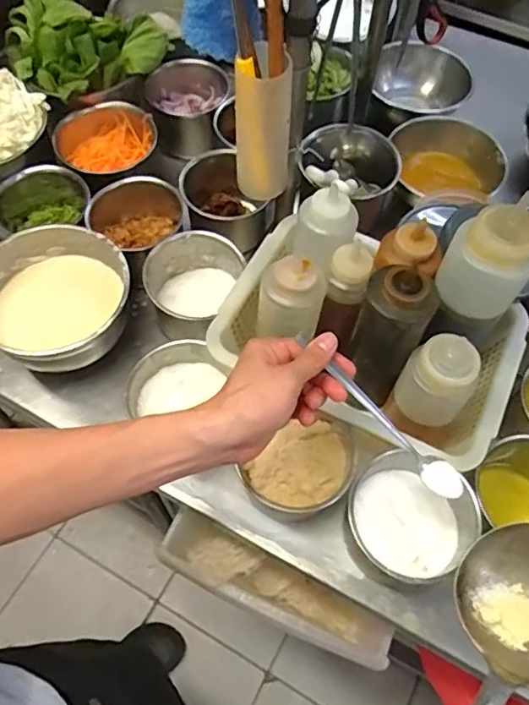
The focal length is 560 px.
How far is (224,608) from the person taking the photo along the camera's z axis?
133.4 cm

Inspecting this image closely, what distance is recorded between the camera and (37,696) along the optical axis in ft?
1.358

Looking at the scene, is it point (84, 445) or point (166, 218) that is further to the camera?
point (166, 218)

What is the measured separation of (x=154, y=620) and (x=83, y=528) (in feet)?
0.948

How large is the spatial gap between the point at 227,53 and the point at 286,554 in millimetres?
524

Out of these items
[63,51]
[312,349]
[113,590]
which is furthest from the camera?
[113,590]

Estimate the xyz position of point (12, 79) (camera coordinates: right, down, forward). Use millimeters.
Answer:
(-338, -366, 746)

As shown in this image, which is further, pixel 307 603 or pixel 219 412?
pixel 307 603

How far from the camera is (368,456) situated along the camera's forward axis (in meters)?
0.568

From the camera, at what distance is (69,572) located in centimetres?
135.7

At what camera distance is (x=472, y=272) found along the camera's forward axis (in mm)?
502

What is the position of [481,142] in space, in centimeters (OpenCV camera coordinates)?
(31.6, -30.6, 81.1)

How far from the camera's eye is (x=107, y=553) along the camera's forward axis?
139.9 centimetres

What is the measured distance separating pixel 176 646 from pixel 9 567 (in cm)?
45.0

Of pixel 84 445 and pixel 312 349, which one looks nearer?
pixel 84 445

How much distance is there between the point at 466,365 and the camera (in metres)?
0.508

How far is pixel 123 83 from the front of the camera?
0.790 m

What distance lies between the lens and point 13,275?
68.2 centimetres

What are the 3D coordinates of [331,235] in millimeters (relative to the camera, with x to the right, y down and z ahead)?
(71, -123, 584)

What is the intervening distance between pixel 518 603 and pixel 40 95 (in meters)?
0.806

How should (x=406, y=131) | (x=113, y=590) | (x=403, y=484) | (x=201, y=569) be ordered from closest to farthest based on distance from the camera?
(x=403, y=484), (x=201, y=569), (x=406, y=131), (x=113, y=590)

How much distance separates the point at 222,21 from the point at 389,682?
1.282m

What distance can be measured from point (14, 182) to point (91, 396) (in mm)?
307
